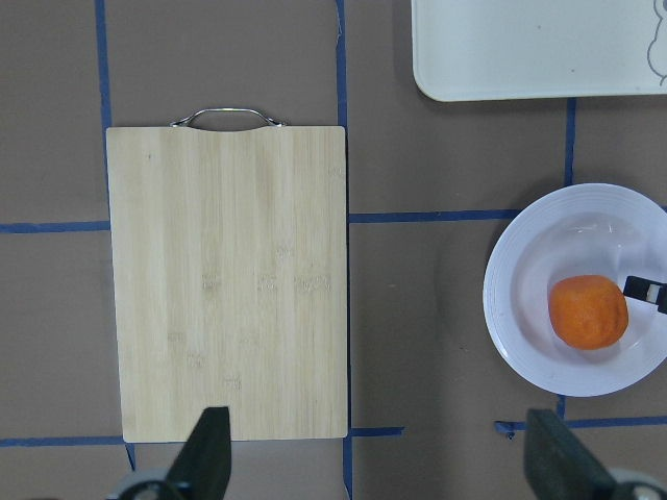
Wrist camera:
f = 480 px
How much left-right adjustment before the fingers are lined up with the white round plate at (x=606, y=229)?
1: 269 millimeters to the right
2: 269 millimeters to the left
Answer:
1
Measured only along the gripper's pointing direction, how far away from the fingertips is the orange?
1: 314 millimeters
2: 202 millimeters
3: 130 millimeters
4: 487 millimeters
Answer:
1
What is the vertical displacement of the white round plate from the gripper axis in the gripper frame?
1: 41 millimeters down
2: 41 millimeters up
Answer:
2
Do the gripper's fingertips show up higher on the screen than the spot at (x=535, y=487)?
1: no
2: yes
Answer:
2
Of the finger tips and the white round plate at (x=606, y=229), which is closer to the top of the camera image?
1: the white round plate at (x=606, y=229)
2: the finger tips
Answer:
1
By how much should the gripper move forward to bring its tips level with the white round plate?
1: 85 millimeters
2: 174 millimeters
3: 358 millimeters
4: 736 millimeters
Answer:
3
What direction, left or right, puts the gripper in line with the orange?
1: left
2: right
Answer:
2
